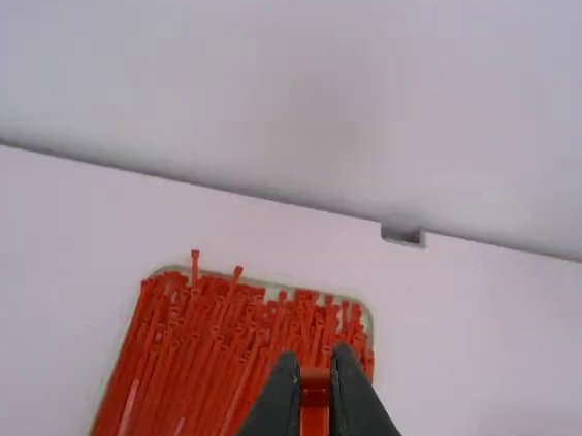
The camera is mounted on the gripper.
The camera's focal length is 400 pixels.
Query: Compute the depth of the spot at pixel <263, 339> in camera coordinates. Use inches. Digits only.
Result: 16.9
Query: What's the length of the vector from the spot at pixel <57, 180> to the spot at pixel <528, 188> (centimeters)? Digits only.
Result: 60.4
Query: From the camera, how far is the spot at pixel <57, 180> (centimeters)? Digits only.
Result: 51.9
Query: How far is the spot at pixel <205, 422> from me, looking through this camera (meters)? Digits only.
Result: 0.376
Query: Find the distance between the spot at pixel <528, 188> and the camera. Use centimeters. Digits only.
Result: 50.8
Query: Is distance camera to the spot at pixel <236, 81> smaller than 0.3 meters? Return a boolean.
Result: false
